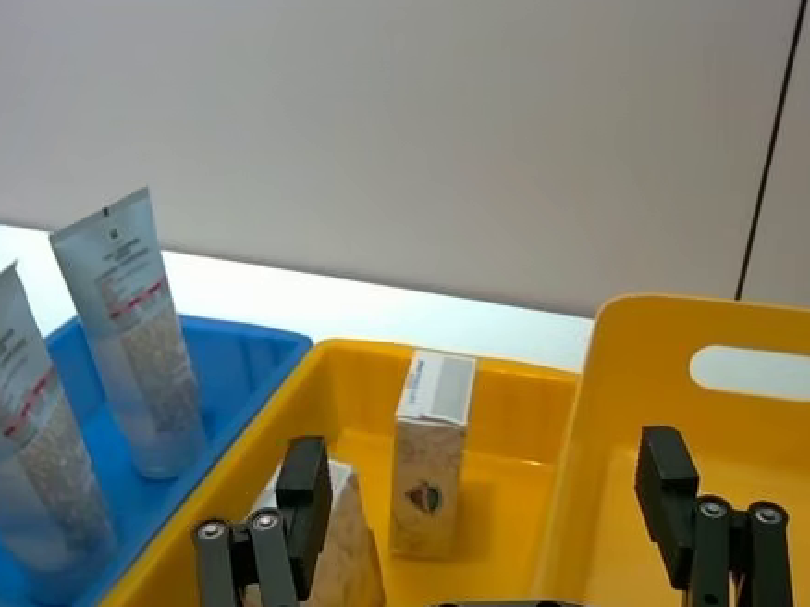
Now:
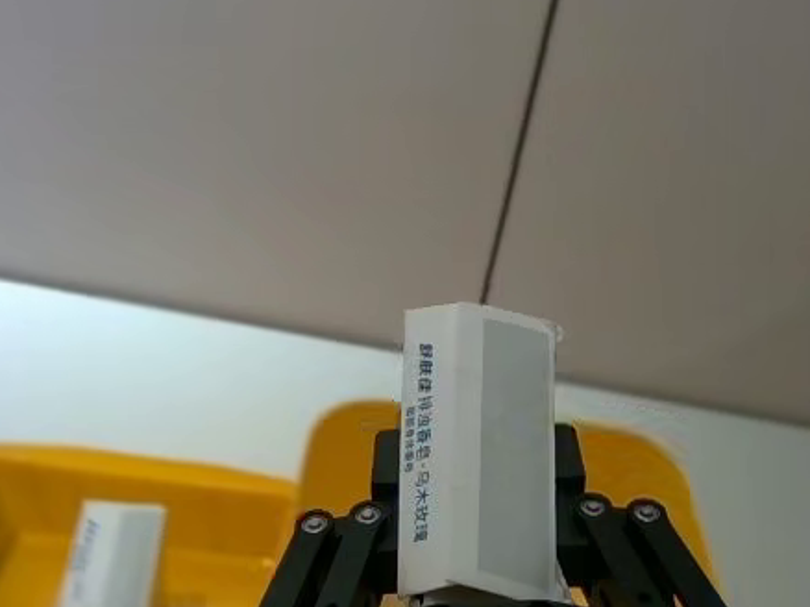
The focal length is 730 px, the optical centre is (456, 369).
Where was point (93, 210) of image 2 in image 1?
[399, 205]
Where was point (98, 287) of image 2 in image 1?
[396, 278]
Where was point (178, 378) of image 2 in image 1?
[460, 340]
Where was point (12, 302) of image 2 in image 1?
[330, 289]
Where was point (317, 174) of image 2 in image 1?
[585, 151]
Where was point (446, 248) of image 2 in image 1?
[702, 212]
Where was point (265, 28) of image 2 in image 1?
[549, 26]
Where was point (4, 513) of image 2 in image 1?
[335, 404]
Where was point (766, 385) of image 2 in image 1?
out of view
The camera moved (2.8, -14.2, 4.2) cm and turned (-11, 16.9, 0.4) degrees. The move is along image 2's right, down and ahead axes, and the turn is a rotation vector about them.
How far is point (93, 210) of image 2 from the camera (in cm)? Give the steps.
Match in image 1: (399, 205)
Lens distortion: small
With the camera's turn undone = (399, 205) rotated by (11, -16.9, -0.4) degrees = (156, 31)
Shift in y = 31 - 210 = -179 px
Pixels from centre = 31 - 369 = -338 px
Depth = (focal length * move down - pixels from centre * move ahead) / shift = (730 * (-14.2) - (-338) * 4.2) / (-179) = (-10366 - (-1419.6)) / (-179) = -8946.4 / (-179) = 50.0 cm
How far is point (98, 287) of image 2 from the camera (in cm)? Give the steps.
Match in image 1: (396, 278)
Lens distortion: small
With the camera's turn undone = (396, 278) rotated by (11, -16.9, -0.4) degrees = (157, 118)
Shift in y = 118 - 287 = -169 px
Pixels from centre = 118 - 369 = -251 px
Depth = (focal length * move down - pixels from centre * move ahead) / shift = (730 * (-14.2) - (-251) * 4.2) / (-169) = (-10366 - (-1054.2)) / (-169) = -9311.8 / (-169) = 55.1 cm
